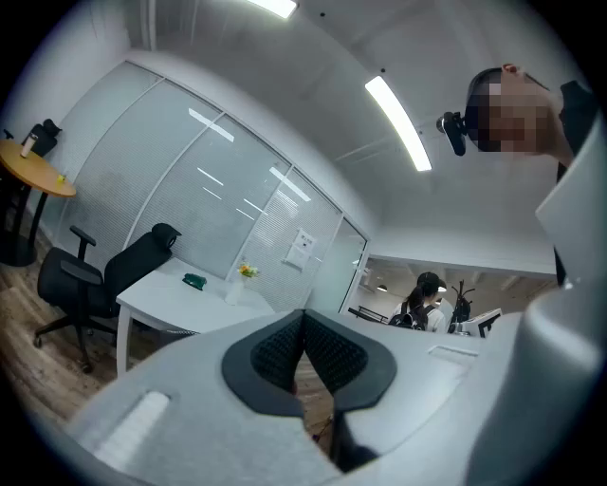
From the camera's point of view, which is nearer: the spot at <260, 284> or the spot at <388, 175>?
Going with the spot at <260, 284>.
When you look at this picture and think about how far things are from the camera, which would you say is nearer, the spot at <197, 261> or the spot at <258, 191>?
The spot at <197, 261> is in front.
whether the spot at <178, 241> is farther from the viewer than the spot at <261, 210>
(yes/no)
No.
